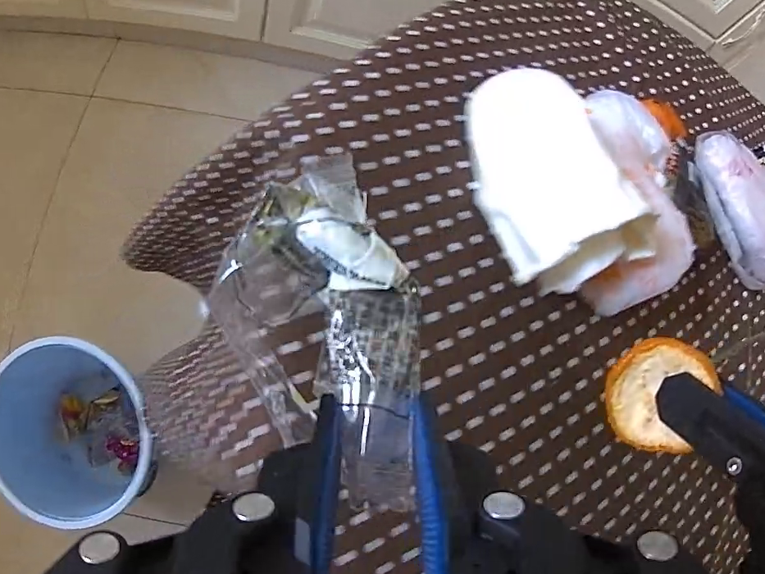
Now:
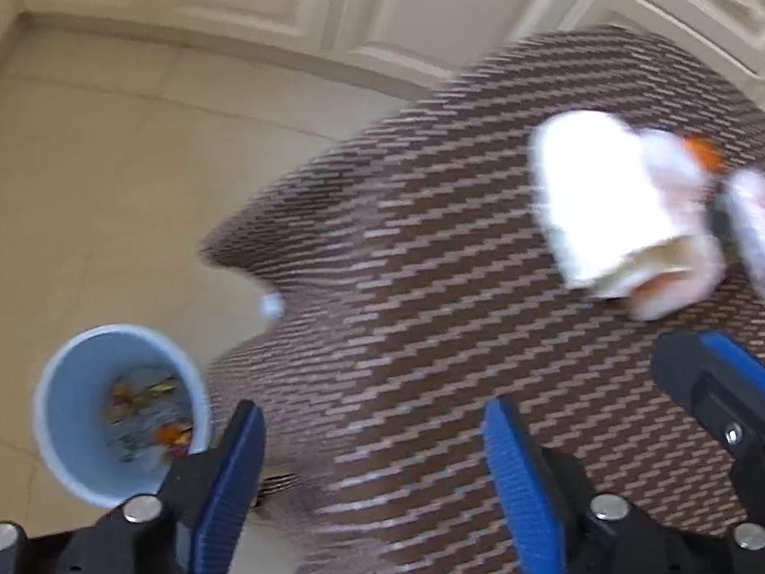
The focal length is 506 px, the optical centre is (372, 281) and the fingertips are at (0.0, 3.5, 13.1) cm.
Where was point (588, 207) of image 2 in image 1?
[532, 185]
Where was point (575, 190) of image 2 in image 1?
[515, 166]
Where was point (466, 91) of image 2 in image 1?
[392, 54]
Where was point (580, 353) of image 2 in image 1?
[534, 356]
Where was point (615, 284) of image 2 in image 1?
[570, 276]
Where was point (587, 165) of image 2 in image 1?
[529, 135]
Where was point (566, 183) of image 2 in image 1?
[502, 157]
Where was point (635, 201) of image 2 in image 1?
[588, 177]
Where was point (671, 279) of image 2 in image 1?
[635, 266]
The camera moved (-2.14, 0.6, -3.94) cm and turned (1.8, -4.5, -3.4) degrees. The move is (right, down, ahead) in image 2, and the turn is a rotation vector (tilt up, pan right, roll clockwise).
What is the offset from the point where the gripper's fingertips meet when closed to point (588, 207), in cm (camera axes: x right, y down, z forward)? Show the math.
Same point in image 1: (532, 185)
Lens distortion: too large to triangulate
Depth by eye ≈ 22.7 cm
Right of the camera ≈ 10.4 cm
Down from the camera ≈ -3.6 cm
Offset = (right, down, depth) - fingertips = (10.4, -3.6, 22.7) - (0.0, 3.5, 13.1) = (10.4, -7.1, 9.6) cm
Is that point where the fingertips would close? no
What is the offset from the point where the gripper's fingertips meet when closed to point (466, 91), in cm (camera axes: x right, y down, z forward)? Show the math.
Same point in image 1: (392, 54)
Lens distortion: too large to triangulate
Depth by eye ≈ 29.0 cm
Right of the camera ≈ 5.8 cm
Down from the camera ≈ -11.6 cm
Offset = (right, down, depth) - fingertips = (5.8, -11.6, 29.0) - (0.0, 3.5, 13.1) = (5.8, -15.1, 15.9) cm
Is that point where the fingertips would close? no
